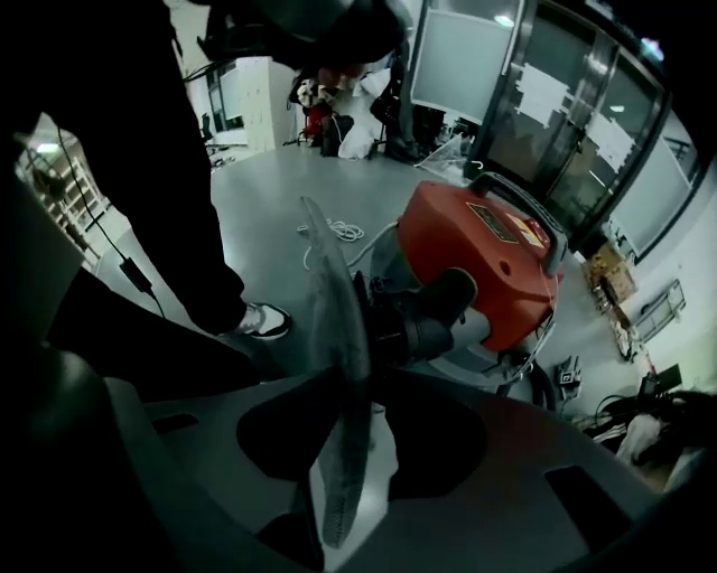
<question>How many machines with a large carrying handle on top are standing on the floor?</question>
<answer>There is one such machine on the floor.</answer>
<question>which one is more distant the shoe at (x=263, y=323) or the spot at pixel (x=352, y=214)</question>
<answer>In this photo, of the shoe at (x=263, y=323) and the spot at pixel (x=352, y=214), the more distant one is the spot at pixel (x=352, y=214).</answer>
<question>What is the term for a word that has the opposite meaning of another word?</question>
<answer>An antonym.</answer>
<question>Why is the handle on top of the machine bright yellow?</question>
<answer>The handle is black, not yellow.</answer>
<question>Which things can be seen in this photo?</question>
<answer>The photo shows a machine, a person's legs and shoe, a coiled cord, glass doors with paper on them, and assorted clutter along the walls.</answer>
